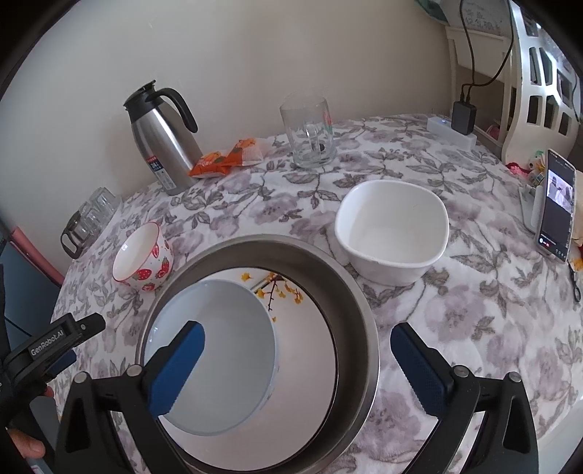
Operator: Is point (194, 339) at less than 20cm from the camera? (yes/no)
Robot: yes
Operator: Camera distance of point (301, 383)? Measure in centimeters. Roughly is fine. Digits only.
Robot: 14
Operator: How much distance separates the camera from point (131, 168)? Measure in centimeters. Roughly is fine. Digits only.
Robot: 53
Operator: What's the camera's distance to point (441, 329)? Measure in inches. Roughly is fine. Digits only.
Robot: 7
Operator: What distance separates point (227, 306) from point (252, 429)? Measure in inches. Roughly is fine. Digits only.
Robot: 4
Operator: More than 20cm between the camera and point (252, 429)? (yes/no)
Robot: no
